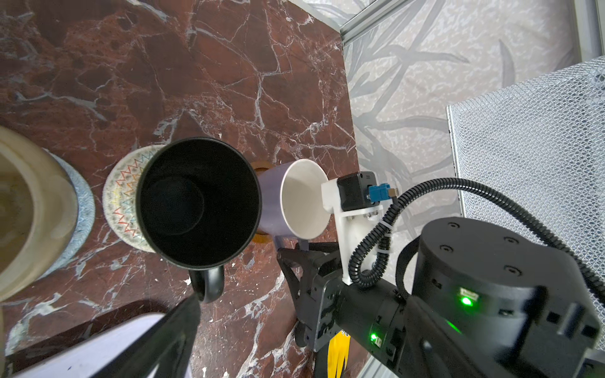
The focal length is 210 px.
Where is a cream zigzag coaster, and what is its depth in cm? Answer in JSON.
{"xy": [120, 202], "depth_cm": 19.8}
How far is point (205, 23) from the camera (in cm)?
27.8
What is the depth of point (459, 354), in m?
0.06
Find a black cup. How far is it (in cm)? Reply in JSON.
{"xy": [196, 202], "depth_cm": 23.8}
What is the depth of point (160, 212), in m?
0.21
